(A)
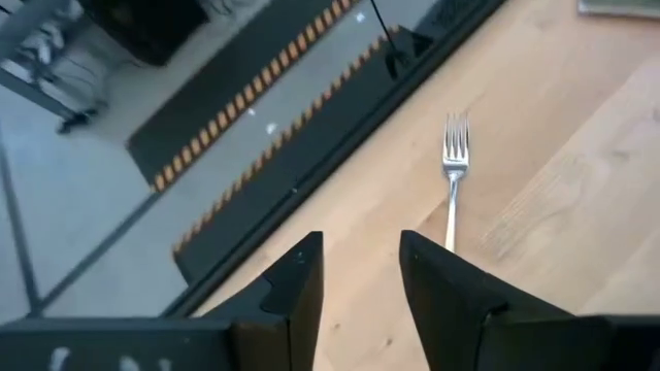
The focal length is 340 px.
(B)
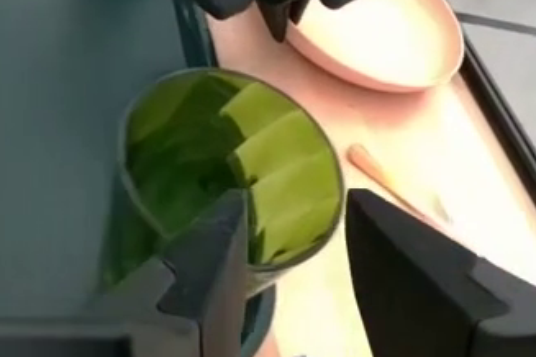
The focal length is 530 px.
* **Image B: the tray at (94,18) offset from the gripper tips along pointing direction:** 324 mm.
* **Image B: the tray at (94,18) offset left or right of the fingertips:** Left: 128 mm.
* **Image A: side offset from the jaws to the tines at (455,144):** Right: 117 mm.
